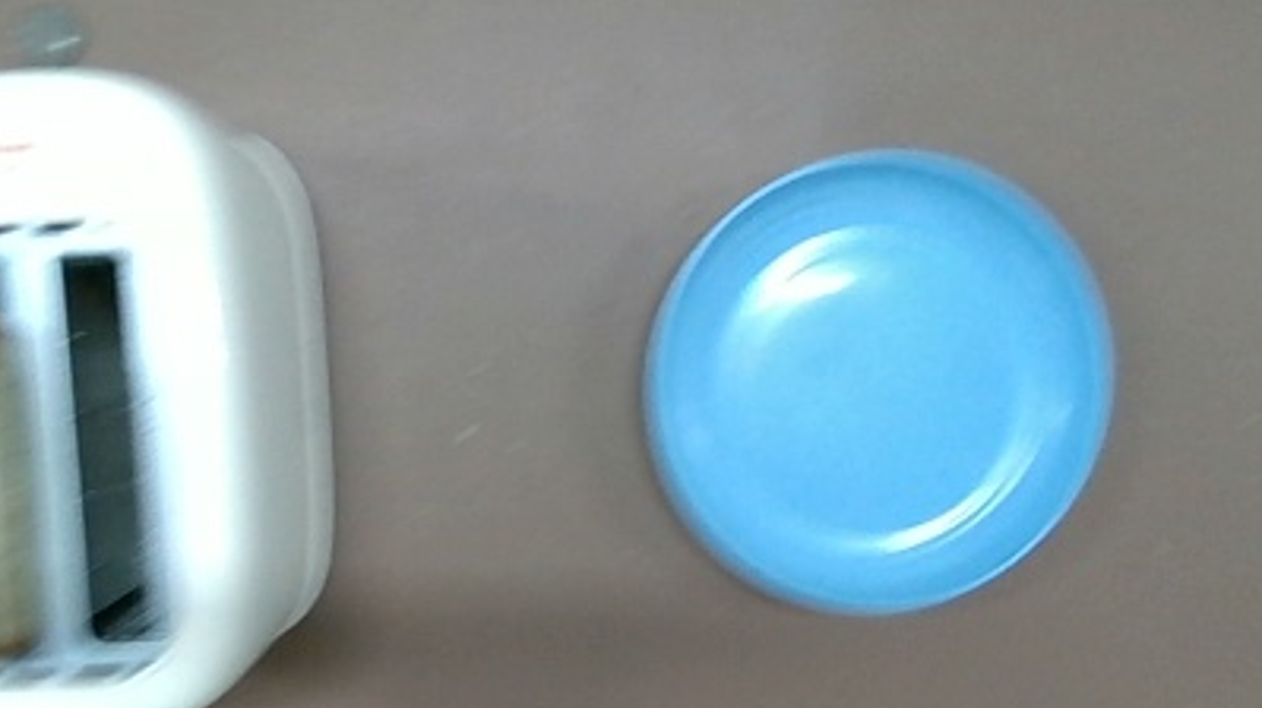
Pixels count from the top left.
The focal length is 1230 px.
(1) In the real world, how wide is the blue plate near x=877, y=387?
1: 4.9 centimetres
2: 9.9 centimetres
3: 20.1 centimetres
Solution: 3
